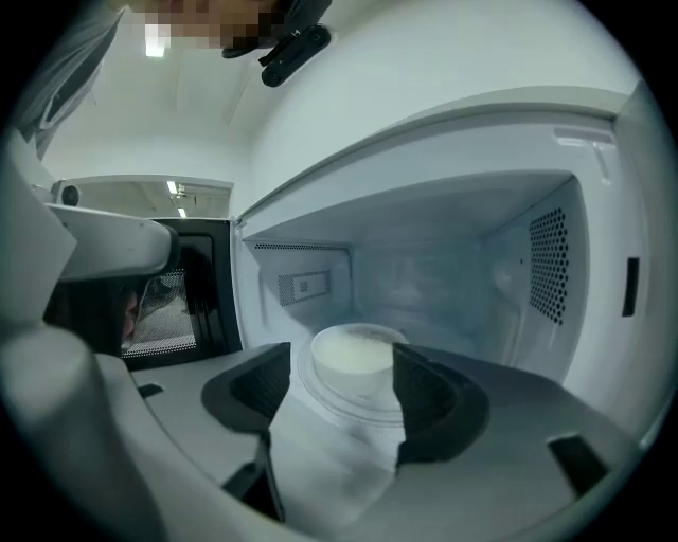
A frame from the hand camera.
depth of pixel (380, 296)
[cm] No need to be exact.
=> 36 cm
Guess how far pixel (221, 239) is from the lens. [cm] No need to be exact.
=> 17 cm
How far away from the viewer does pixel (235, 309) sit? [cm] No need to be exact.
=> 19 cm
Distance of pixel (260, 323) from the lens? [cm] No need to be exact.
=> 21 cm
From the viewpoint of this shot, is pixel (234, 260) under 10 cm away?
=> no
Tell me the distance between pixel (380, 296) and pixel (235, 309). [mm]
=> 288 mm
